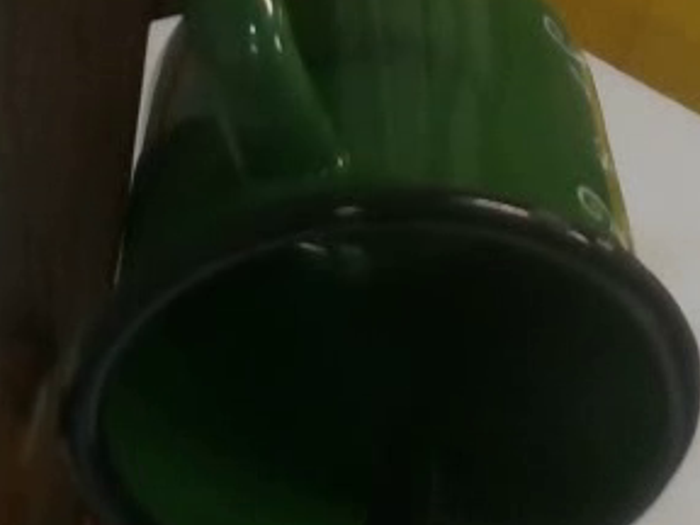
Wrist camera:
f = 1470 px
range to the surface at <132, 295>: 7.2 in
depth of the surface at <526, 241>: 6.7 in
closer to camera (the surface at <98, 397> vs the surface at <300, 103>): the surface at <300, 103>
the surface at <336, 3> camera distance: 7.4 in
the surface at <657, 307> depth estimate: 7.2 in
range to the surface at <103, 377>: 7.6 in
